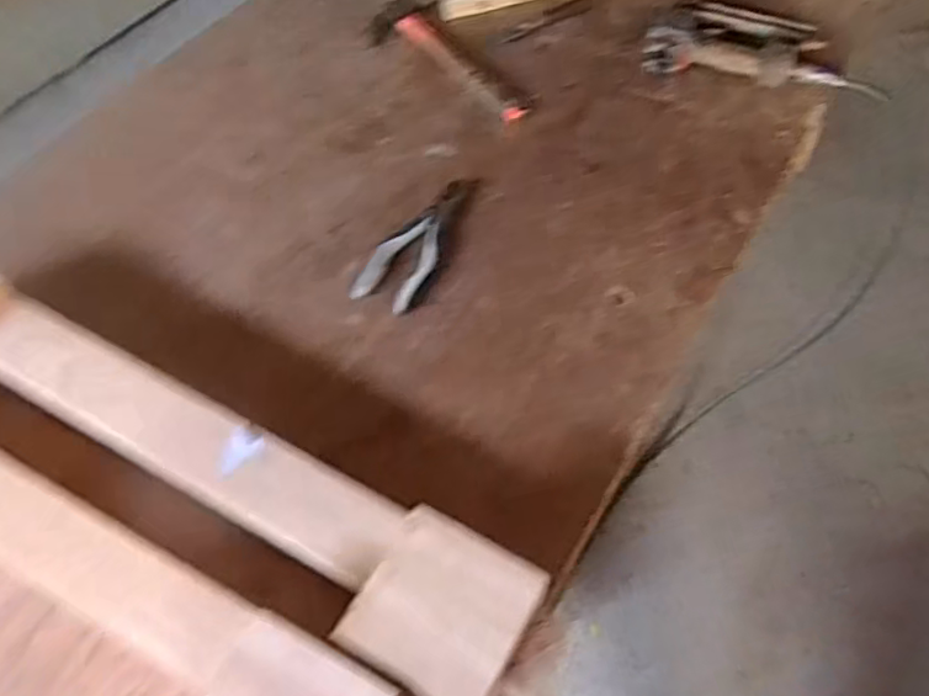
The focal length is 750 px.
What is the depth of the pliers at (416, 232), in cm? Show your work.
Edges: (473, 178), (392, 313)
Physical size parallel to the image plane ~ 18.1 cm
Size in the image = sqrt((473 - 392)**2 + (313 - 178)**2) = 157 px
Depth = focal length * physical size / size in the image = 750 * 18.1 / 157 = 86.5 cm
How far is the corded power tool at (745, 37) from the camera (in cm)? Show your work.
Edges: (640, 60), (849, 82)
Physical size parallel to the image plane ~ 28.7 cm
Size in the image = sqrt((849 - 640)**2 + (82 - 60)**2) = 210 px
Depth = focal length * physical size / size in the image = 750 * 28.7 / 210 = 102.5 cm
